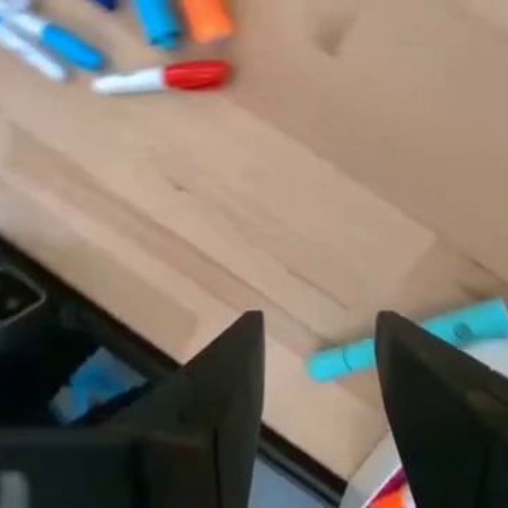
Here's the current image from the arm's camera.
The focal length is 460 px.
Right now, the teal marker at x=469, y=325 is 15.4 cm from the gripper tips.
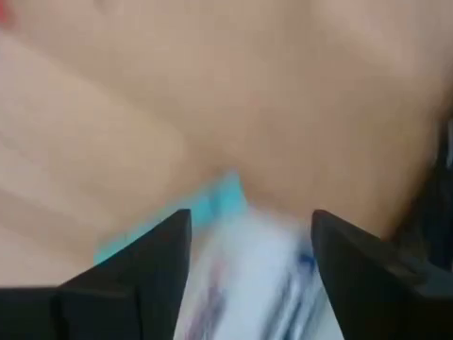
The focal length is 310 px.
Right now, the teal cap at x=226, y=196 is 13.6 cm from the gripper tips.
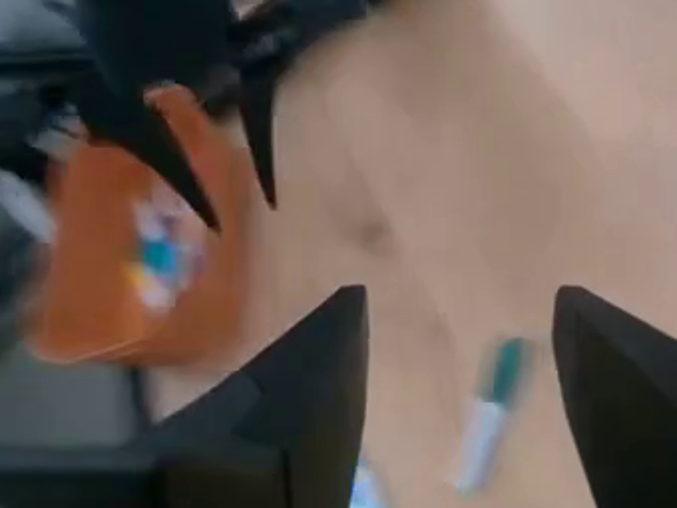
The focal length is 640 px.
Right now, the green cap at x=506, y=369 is 26.7 cm from the gripper tips.
